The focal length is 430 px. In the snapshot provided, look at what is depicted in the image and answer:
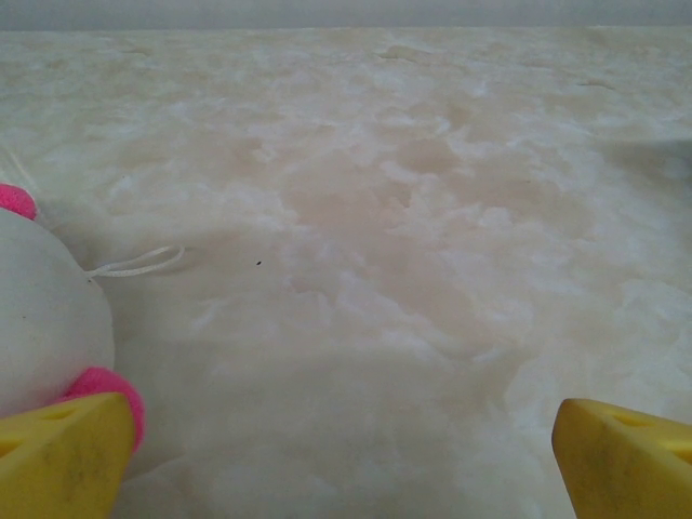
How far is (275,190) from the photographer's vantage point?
0.778ft

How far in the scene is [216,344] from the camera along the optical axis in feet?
0.57

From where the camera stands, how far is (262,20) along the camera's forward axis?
391 mm

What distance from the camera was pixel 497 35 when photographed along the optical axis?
1.270ft

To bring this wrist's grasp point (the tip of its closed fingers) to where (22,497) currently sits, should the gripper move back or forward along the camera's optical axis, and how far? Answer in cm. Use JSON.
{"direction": "back", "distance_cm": 2.9}

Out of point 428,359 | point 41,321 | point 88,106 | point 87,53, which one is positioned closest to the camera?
point 41,321

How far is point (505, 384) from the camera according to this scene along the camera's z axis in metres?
0.17

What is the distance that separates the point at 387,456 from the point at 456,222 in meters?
0.13

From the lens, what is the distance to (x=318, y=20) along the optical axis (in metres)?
0.39

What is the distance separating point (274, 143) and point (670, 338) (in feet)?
0.75

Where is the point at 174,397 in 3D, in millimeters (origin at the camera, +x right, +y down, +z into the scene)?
(-62, 50, 159)

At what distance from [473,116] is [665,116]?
0.465 ft

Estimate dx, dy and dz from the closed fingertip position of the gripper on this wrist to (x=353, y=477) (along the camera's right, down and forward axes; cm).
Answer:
(0.4, 3.8, 4.8)

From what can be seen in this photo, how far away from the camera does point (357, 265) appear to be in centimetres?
20.4

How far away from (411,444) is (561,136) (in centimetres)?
23.3

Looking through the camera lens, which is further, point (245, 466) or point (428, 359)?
point (428, 359)

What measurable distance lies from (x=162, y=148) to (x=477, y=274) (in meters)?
0.20

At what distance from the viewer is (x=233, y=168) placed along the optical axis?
249mm

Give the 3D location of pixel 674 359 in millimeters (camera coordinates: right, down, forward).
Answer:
(139, 40, 175)

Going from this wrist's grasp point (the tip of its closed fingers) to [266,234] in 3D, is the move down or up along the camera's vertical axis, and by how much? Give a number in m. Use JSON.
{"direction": "up", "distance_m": 0.049}

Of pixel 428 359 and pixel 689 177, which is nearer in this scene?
pixel 428 359

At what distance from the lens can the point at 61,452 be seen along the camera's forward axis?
0.07 meters

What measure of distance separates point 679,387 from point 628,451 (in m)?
0.13

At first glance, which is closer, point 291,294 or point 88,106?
point 291,294

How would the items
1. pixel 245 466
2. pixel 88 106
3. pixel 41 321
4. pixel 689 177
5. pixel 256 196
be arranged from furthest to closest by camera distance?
pixel 88 106 > pixel 689 177 > pixel 256 196 > pixel 245 466 > pixel 41 321

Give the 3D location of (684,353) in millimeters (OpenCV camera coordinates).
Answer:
(145, 38, 177)

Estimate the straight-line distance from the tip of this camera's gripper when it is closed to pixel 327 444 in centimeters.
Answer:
6.3
